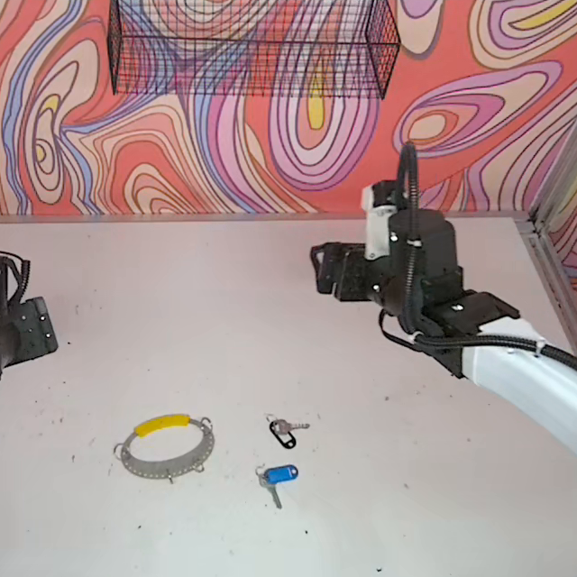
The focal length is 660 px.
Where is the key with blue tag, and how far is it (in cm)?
(287, 473), 91.7 cm
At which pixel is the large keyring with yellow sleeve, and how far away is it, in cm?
(170, 469), 91.7 cm
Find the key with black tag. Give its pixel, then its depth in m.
(281, 427), 0.962 m
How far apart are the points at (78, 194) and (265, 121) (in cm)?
37.6
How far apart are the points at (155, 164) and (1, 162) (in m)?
0.276
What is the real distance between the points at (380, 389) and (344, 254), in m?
0.319
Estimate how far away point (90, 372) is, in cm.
138.1
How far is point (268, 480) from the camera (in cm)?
91.0
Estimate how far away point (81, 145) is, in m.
1.168
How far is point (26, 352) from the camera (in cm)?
74.7
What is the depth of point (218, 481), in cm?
91.3
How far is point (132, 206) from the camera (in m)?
1.268
